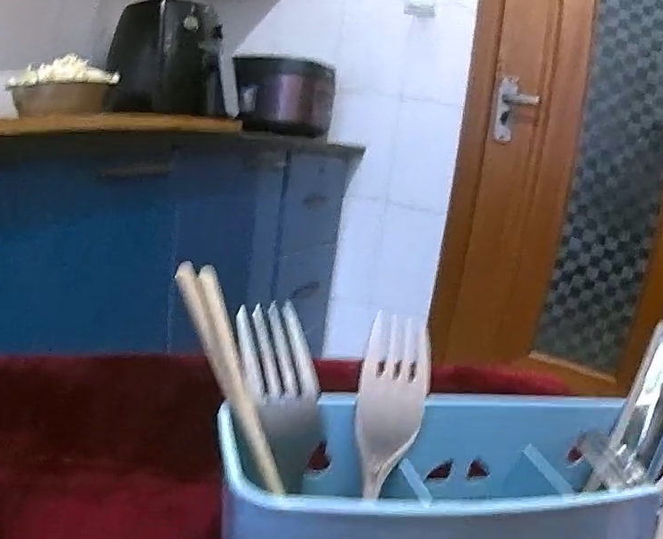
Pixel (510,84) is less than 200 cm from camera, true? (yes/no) yes
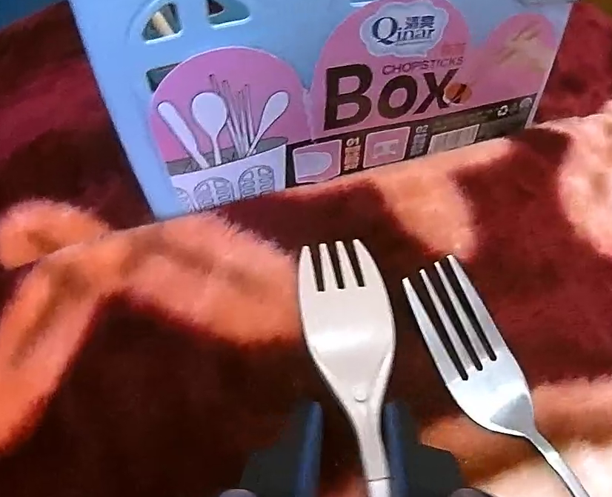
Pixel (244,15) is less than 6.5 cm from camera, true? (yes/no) no
